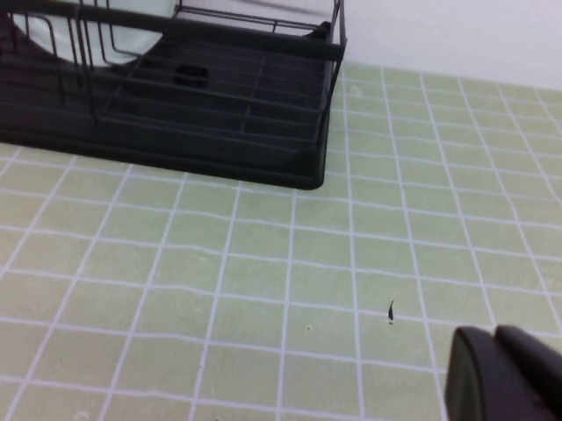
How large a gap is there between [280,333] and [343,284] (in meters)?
0.070

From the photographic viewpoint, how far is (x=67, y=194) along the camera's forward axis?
0.427 m

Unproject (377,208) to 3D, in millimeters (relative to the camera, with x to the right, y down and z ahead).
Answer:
(87, -12, 475)

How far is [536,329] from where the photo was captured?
0.390m

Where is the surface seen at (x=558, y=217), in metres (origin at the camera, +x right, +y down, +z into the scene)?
(0.258, -0.005, 0.497)

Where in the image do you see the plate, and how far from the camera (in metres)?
(132, 39), 0.576 metres

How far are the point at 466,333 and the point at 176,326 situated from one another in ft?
0.878

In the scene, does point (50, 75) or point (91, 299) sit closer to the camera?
point (91, 299)

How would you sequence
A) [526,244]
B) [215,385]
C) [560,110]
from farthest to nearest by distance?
[560,110] > [526,244] > [215,385]

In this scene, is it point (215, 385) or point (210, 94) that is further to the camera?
point (210, 94)

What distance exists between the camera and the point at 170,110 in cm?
48.6

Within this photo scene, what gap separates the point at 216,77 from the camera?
57.5 centimetres

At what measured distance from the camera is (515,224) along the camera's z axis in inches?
18.96

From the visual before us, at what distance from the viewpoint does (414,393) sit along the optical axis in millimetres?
337

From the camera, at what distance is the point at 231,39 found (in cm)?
39.9

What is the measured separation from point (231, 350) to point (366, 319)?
0.099m

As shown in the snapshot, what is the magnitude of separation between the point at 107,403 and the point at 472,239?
318mm

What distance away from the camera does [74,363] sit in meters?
0.315
